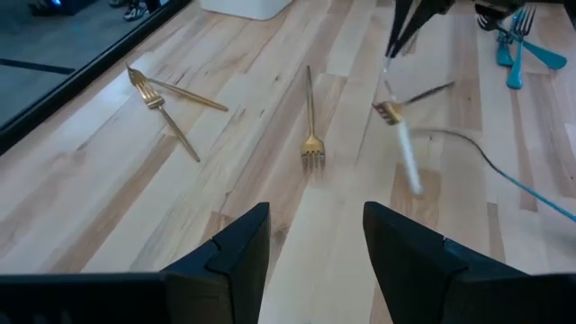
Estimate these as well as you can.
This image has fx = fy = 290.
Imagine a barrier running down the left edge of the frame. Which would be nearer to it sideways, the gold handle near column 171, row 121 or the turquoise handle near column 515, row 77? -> The gold handle.
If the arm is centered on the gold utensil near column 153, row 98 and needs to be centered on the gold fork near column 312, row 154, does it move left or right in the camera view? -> Right.
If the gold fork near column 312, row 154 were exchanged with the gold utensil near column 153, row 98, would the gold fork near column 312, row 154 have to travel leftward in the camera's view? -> Yes.
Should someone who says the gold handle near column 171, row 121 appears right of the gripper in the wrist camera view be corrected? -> Yes.
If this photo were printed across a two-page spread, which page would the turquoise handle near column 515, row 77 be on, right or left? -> Right.
